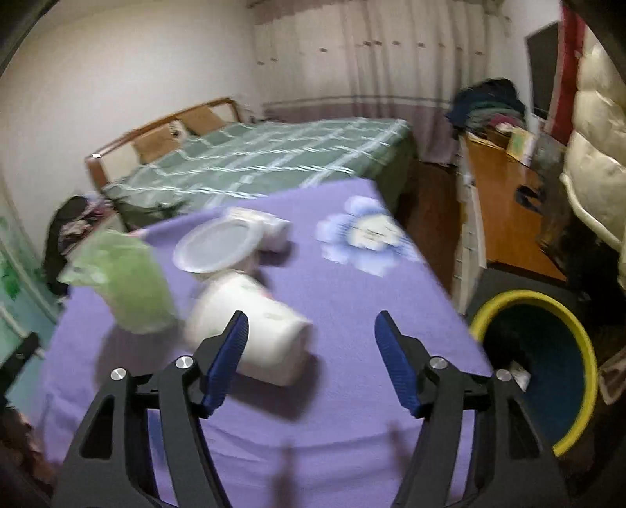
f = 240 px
(1) What distance is there between the spot at (239, 78) and the spot at (278, 92)? Answer in centimeters. A rough figure will do. Write numbers in words.
Solution: Sixty centimetres.
(2) dist the spot at (114, 174) to the spot at (247, 246)? Answer in centimeters. A rough figure will do. Write numbers in words.
Solution: Two hundred thirty-six centimetres.
(3) Give me the depth of the spot at (239, 78). Answer in centimeters. A rough figure will do. Write numbers in words.
Solution: Two hundred fifty-one centimetres.
(4) Okay, the spot at (114, 174) versus the spot at (196, 238): which one's closer to the camera?
Solution: The spot at (196, 238).
(5) Distance from the spot at (405, 237) to the spot at (196, 238)? Answer in centimeters. A rough figure will do. Write numbers in words.
Solution: Twenty-five centimetres.
(6) Measure how much further back the spot at (445, 188) is relative to the spot at (405, 237). Answer in centimeters. A rough figure will do. Write numbers in words.
Solution: One hundred seventy-four centimetres.
(7) Camera distance of the spot at (247, 246)? Answer in centimeters. A rough figure will do. Write numbers in words.
Solution: Twenty-three centimetres.
